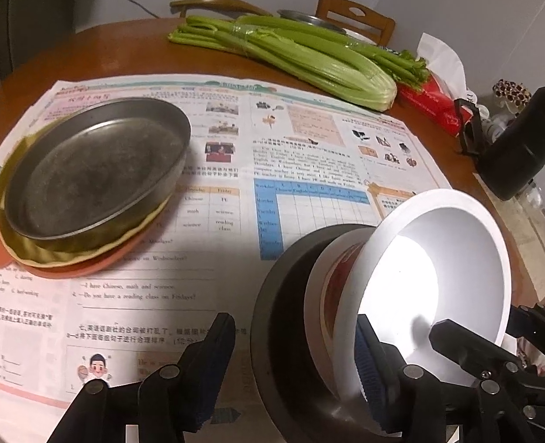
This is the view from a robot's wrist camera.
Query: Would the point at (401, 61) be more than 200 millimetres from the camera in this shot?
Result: yep
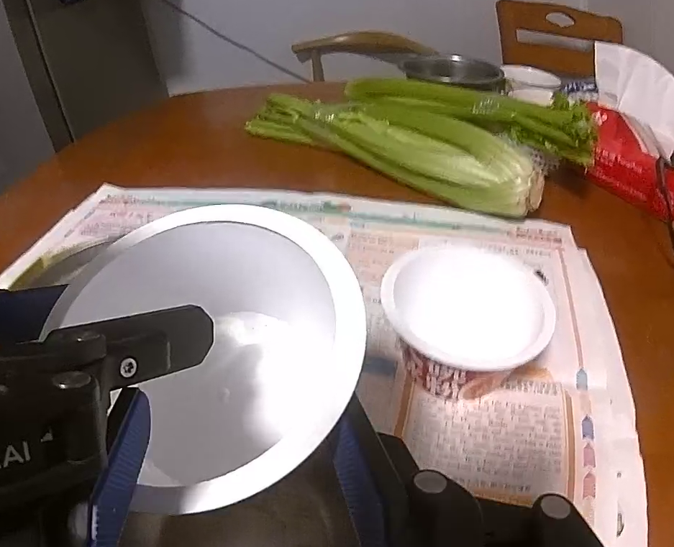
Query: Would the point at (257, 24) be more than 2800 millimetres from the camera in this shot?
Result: nope
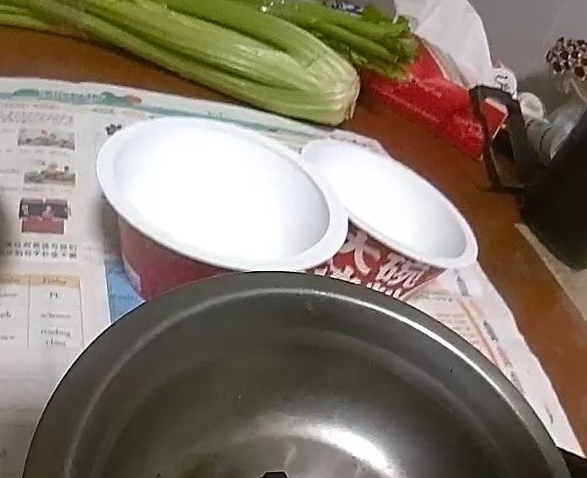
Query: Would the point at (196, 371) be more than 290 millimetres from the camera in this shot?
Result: nope
